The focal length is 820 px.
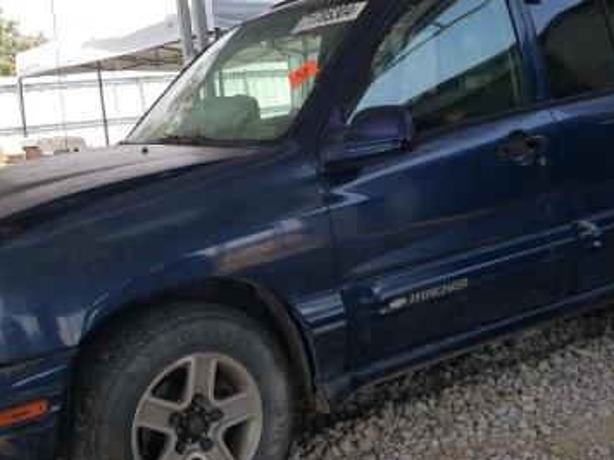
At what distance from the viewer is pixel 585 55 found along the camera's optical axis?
3.60 meters

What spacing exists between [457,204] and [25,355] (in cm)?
163

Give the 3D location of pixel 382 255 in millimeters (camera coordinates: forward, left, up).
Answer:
(2922, -267, -93)

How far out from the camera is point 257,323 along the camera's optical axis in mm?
2749

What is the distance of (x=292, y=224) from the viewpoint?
8.97 feet

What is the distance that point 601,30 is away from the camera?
3691 millimetres

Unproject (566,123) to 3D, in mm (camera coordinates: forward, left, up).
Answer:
(3404, -1070, 440)

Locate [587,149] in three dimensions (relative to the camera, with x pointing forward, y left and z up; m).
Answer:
(3.47, -1.18, 0.34)

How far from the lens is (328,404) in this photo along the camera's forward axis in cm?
288

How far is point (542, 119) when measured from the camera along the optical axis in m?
3.34

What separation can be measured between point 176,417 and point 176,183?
2.46 ft

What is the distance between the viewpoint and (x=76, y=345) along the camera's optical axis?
2.38 m

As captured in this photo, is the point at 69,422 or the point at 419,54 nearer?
the point at 69,422

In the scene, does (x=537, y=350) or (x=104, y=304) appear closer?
(x=104, y=304)

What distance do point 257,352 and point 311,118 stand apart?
0.84 metres

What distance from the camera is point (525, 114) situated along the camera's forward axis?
130 inches

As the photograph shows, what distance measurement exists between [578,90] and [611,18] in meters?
0.48

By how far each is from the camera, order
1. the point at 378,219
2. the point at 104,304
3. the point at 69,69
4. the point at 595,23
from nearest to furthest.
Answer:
1. the point at 104,304
2. the point at 378,219
3. the point at 595,23
4. the point at 69,69

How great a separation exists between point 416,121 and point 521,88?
0.58 meters

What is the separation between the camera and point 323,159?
282 centimetres

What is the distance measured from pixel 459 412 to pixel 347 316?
0.98 meters

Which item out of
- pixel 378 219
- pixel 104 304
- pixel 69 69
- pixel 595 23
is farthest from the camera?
pixel 69 69

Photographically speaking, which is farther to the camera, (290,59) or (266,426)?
(290,59)
